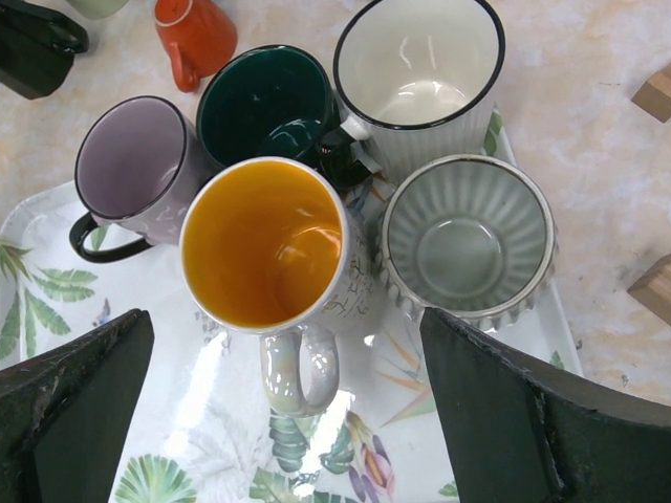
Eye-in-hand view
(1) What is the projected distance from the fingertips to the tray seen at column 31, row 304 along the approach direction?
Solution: roughly 0.153 meters
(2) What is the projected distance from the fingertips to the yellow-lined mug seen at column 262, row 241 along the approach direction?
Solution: roughly 0.117 meters
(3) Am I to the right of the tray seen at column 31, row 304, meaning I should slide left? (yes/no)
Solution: yes
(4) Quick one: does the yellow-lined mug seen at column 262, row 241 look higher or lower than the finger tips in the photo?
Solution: higher
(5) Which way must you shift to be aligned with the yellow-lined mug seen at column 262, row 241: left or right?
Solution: left
